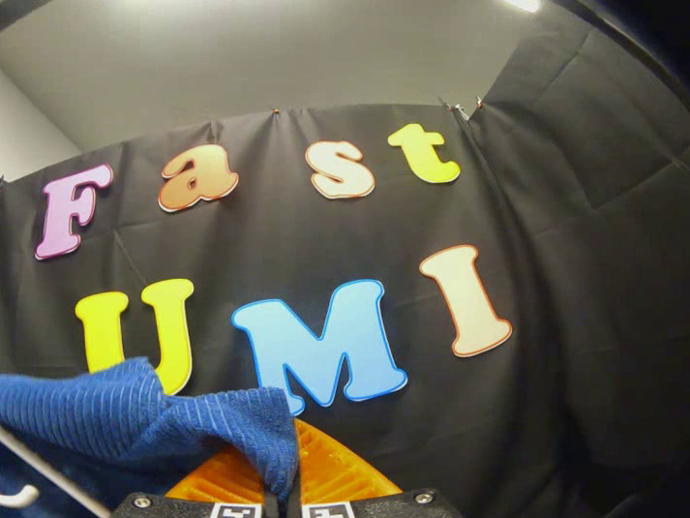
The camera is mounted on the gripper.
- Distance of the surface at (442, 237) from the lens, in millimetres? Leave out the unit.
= 800
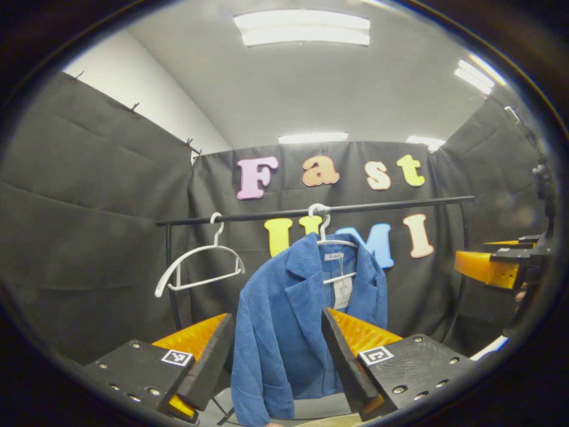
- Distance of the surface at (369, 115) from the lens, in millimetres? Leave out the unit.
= 2314
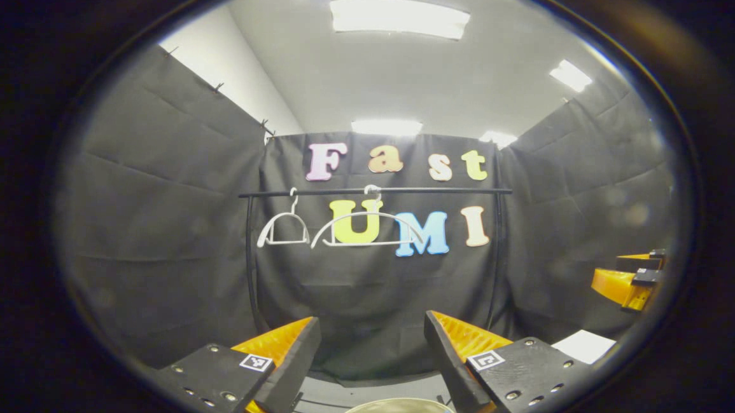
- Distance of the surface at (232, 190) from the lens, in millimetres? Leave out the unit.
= 1137
